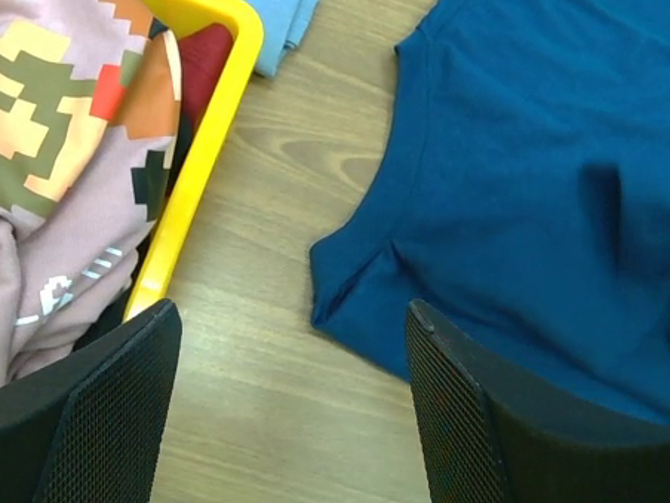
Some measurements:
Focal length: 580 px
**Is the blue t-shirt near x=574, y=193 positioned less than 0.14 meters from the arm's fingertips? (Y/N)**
N

